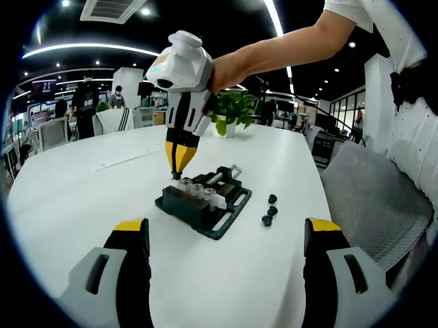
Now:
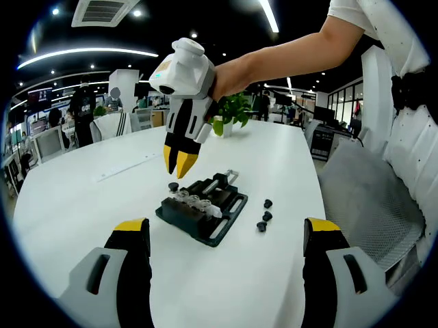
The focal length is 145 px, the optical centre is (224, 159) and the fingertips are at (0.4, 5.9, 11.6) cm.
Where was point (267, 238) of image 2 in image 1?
[272, 232]
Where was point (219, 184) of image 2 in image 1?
[223, 177]
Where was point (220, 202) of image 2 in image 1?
[225, 194]
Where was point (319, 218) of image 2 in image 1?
[320, 218]
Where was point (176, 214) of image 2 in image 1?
[178, 203]
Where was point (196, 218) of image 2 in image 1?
[199, 206]
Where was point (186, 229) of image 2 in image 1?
[187, 221]
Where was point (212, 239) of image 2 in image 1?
[215, 231]
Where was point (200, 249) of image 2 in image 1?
[202, 240]
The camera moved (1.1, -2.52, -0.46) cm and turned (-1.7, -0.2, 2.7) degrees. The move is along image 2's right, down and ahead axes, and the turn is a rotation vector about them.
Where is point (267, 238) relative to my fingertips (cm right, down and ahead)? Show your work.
Same point in image 1: (272, 232)
Lens distortion: too large to triangulate
Depth ~ 20.9 cm
Right of the camera ~ 7.3 cm
Down from the camera ~ 13.3 cm
From the fingertips = (right, down, depth) - fingertips = (7.3, 13.3, 20.9) - (0.4, 5.9, 11.6) = (6.9, 7.4, 9.3) cm
Is that point where the fingertips would close? no
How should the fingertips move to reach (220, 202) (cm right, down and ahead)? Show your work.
Same point in image 1: (225, 194)
Lens distortion: small
Without the rotation = (225, 194) rotated by (1.7, 0.2, -2.7) degrees = (227, 189)
Shift in y = 189 - 202 = -13 px
Pixels from centre = 189 - 159 = 30 px
Depth = (focal length * move down - pixels from centre * move ahead) / shift = (145 * (-2.52) - 30 * (-0.46)) / (-13) = (-365.4 - (-13.8)) / (-13) = -351.6 / (-13) = 27.0 cm
Right of the camera ~ -0.7 cm
Down from the camera ~ 8.4 cm
From the fingertips = (right, down, depth) - fingertips = (-0.7, 8.4, 27.0) - (0.4, 5.9, 11.6) = (-1.1, 2.5, 15.4) cm
Is that point where the fingertips would close? no
